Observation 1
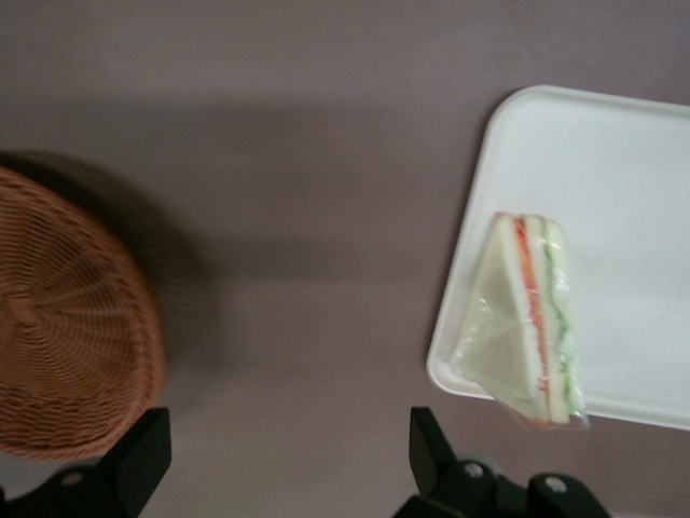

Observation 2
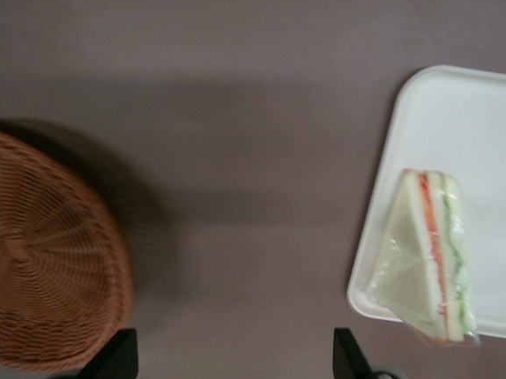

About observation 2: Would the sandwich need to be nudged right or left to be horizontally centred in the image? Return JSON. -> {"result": "left"}
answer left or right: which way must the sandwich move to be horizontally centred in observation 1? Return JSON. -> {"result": "left"}
